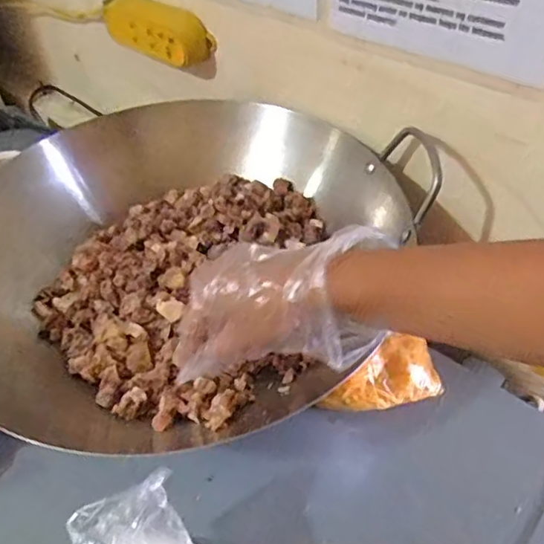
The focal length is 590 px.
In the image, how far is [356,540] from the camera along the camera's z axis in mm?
473

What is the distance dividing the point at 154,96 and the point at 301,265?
0.577 meters

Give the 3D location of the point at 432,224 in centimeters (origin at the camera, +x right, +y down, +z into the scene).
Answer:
(16.6, -4.9, 61.4)

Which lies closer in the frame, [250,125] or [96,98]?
[250,125]

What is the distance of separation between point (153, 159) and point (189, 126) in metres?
0.055

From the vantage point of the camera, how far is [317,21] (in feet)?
1.895

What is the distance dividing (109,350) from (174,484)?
133 mm

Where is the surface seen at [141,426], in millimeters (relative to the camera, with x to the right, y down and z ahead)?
(-109, 128, 493)

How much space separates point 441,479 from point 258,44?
1.581ft

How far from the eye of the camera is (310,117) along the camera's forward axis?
65.1 cm

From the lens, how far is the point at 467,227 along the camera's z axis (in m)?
0.593

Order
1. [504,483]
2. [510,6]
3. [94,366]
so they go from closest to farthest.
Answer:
[510,6]
[504,483]
[94,366]

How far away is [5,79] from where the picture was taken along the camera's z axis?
1.037m

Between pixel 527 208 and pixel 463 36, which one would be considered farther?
pixel 527 208

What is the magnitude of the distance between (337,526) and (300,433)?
0.081 m

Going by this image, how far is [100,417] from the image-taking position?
49.3 cm

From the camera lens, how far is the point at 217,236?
0.595 m

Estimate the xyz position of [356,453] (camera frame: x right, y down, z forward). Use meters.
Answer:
(0.073, 0.157, 0.513)

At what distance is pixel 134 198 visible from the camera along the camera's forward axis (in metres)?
0.676

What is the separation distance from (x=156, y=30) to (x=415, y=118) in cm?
34.4

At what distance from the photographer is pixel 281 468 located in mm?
510

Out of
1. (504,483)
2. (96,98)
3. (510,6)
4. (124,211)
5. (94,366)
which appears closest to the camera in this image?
(510,6)

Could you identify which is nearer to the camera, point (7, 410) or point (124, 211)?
point (7, 410)
